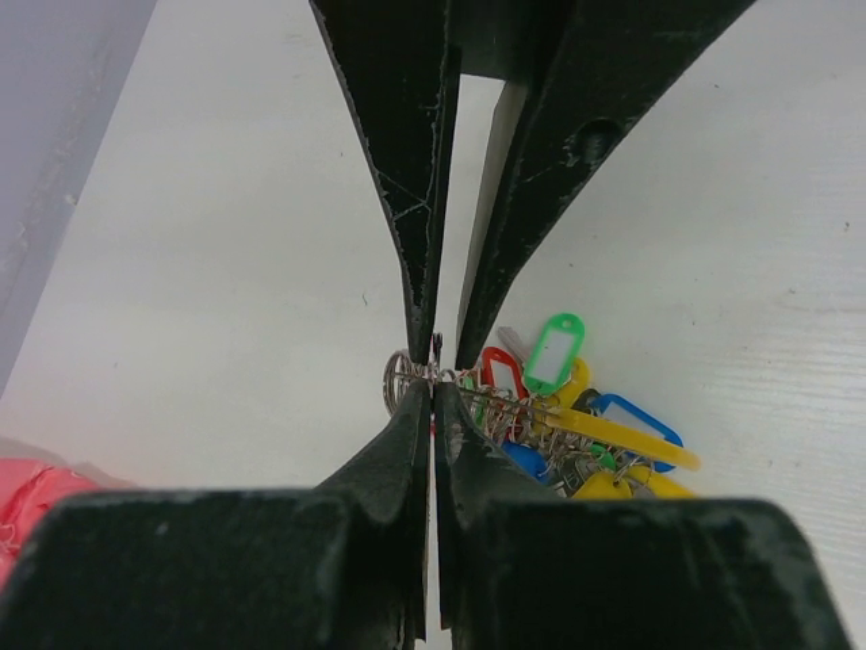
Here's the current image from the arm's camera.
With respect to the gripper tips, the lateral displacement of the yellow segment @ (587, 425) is 69 mm right.
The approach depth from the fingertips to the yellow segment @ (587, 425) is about 36 mm.
